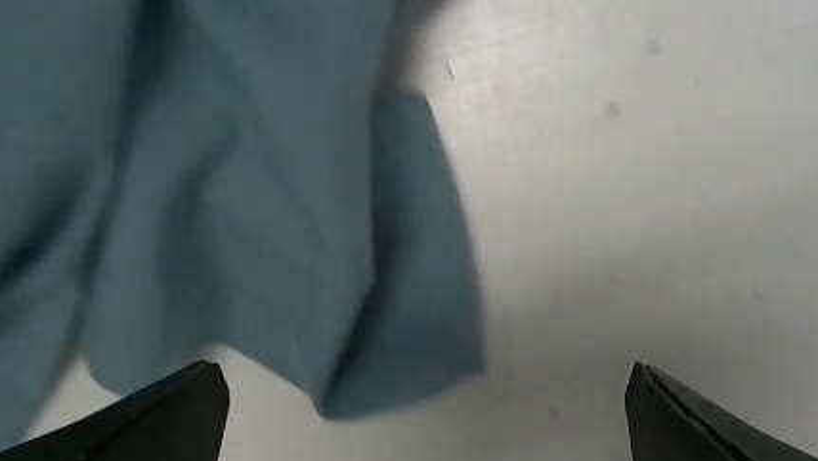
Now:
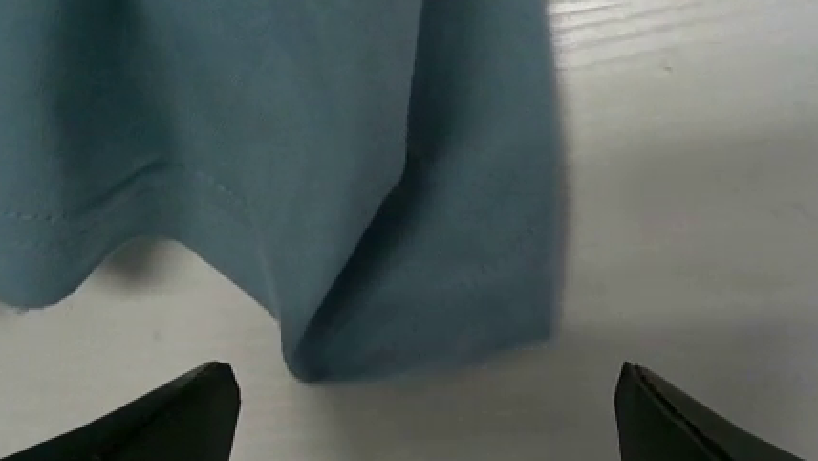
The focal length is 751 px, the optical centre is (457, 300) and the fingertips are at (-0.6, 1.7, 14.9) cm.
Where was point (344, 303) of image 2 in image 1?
[349, 366]
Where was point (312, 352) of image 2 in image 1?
[336, 401]
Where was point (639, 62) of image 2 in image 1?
[509, 189]
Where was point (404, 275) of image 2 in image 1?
[385, 342]
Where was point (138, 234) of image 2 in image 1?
[206, 346]
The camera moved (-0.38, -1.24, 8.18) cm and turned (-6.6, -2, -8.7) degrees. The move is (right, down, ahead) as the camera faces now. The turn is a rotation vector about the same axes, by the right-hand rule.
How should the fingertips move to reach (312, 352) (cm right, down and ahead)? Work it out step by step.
Same point in image 1: (336, 401)
Lens distortion: small
With the camera's turn undone = (336, 401) rotated by (6.6, 2, 8.7) degrees = (356, 297)
Parallax in y = 297 − 352 = -55 px
Pixels from centre = 297 − 300 = -3 px
Depth = (focal length × move down − pixels from centre × move ahead) ÷ parallax = (751 × (-1.24) − (-3) × 8.18) ÷ (-55) = (-931.24 − (-24.54)) ÷ (-55) = -906.7 ÷ (-55) = 16.5 cm
Right of the camera = (x − centre x) × depth ÷ focal length = (312 − 457) × 16.5 ÷ 751 = -3.2 cm
Down from the camera = (y − centre y) × depth ÷ focal length = (352 − 300) × 16.5 ÷ 751 = 1.1 cm
Offset = (right, down, depth) − fingertips = (-3.2, 1.1, 16.5) − (-0.6, 1.7, 14.9) = (-2.6, -0.6, 1.6) cm
Between the fingers? maybe
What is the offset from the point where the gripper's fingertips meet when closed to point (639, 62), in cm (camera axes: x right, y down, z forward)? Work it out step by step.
Same point in image 1: (509, 189)
Lens distortion: small
With the camera's turn undone = (509, 189) rotated by (6.6, 2, 8.7) degrees = (560, 110)
Parallax in x = 560 − 639 = -79 px
Pixels from centre = 560 − 457 = 103 px
Depth = (focal length × move right − pixels from centre × move ahead) ÷ parallax = (751 × (-0.38) − 103 × 8.18) ÷ (-79) = (-285.38 − 842.54) ÷ (-79) = -1127.92 ÷ (-79) = 14.3 cm
Right of the camera = (x − centre x) × depth ÷ focal length = (639 − 457) × 14.3 ÷ 751 = 3.5 cm
Down from the camera = (y − centre y) × depth ÷ focal length = (62 − 300) × 14.3 ÷ 751 = -4.5 cm
Offset = (right, down, depth) − fingertips = (3.5, -4.5, 14.3) − (-0.6, 1.7, 14.9) = (4.1, -6.2, -0.6) cm
Between the fingers? no
